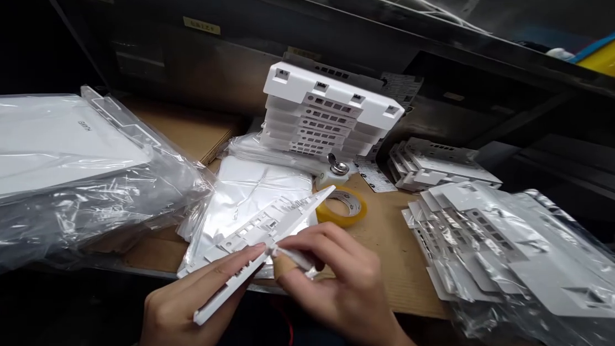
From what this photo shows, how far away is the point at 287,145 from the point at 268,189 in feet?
0.458

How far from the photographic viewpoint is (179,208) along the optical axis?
27.4cm

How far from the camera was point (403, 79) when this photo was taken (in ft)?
1.322

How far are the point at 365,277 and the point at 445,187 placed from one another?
0.329 metres

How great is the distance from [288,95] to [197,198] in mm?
266

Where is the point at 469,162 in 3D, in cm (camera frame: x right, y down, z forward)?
(50.5, -4.3, 56.9)

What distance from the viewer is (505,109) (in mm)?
461

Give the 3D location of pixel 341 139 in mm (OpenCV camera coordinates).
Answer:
(71, -96, 372)

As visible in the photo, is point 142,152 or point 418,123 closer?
point 142,152

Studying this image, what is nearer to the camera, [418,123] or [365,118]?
[365,118]

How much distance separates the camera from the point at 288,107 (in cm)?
29.1

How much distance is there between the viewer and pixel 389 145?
62.0 centimetres

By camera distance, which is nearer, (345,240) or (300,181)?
(345,240)

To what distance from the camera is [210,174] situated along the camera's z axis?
380mm

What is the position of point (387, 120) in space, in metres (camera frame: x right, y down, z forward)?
(0.134, -0.118, 0.301)

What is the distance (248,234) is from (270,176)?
0.174 metres

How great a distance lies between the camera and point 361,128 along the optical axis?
318 mm

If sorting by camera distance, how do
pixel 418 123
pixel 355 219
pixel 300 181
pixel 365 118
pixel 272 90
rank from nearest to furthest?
1. pixel 272 90
2. pixel 365 118
3. pixel 355 219
4. pixel 300 181
5. pixel 418 123

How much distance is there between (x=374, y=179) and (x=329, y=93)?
37.6 centimetres

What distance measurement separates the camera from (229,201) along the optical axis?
1.100ft

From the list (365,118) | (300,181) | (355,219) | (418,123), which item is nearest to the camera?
(365,118)

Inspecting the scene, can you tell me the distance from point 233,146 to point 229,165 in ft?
0.216

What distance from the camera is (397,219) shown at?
445 mm
